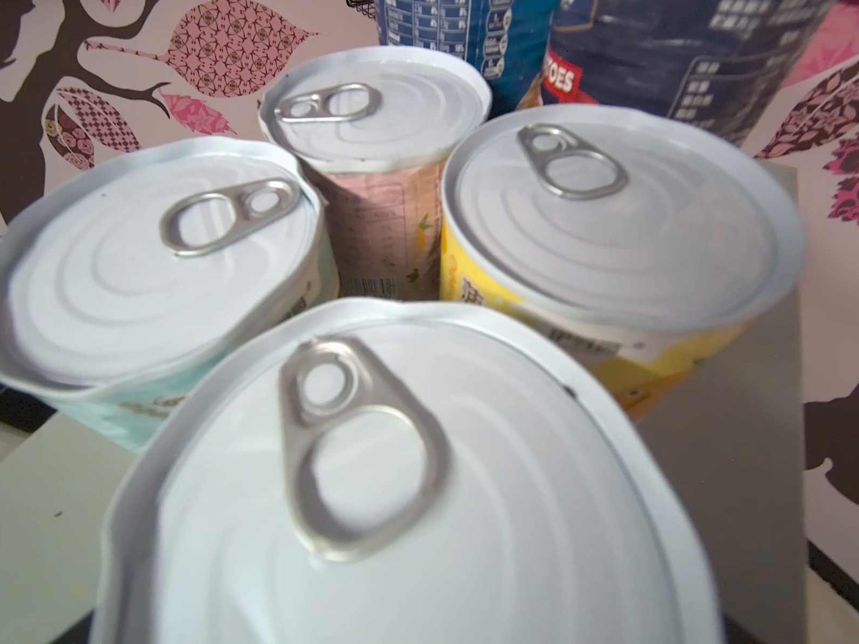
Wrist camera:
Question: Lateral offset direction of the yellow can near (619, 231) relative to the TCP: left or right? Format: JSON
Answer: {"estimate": "right"}

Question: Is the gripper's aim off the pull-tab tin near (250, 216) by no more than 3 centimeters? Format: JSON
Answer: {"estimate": false}

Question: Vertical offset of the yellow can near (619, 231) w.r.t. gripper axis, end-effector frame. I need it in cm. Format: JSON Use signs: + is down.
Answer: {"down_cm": -6.5}

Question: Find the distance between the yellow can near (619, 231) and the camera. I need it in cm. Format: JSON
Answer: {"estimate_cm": 7.9}

